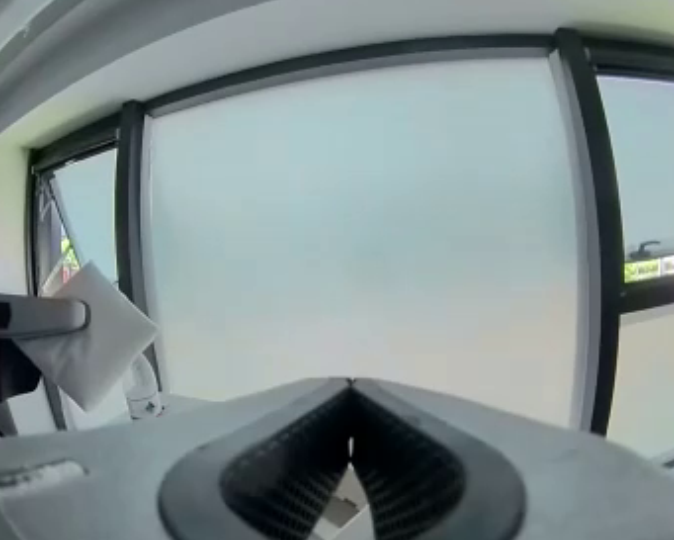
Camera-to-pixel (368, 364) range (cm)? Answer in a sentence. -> I'd estimate 98.1 centimetres.
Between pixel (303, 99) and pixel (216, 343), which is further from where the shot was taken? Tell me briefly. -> Looks like pixel (216, 343).
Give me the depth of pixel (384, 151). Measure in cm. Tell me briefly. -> Roughly 89.6 centimetres from the viewpoint.
